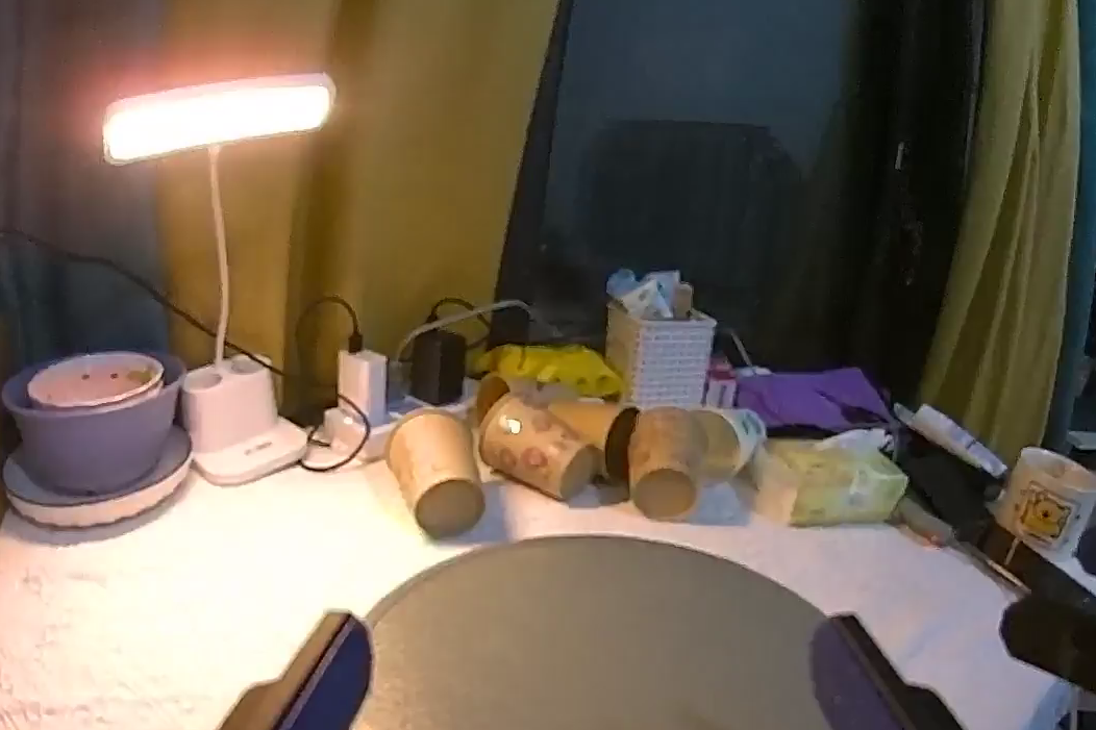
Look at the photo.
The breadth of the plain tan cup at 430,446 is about 6.0 cm.
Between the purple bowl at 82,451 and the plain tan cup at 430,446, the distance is 27.0 cm.
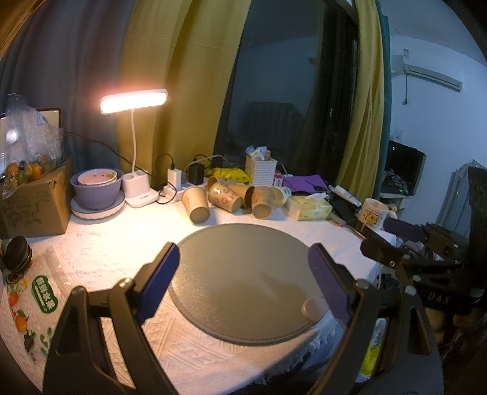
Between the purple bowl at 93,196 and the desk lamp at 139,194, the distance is 16.1 cm.
